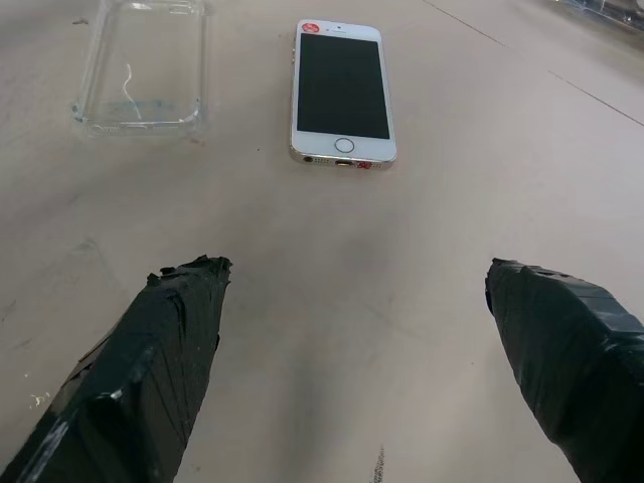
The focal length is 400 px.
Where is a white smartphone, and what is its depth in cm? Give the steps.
Position in the image: (340, 116)
Edge pixels: (293, 92), (389, 96)
Apparent size = √((389 - 293)² + (96 - 92)²) = 96 px
Actual size ≈ 5.5 cm
Distance = focal length · actual size / apparent size = 400 · 5.5 / 96 = 22.9 cm
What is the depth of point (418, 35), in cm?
27.4
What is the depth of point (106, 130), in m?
0.194
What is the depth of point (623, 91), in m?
0.269
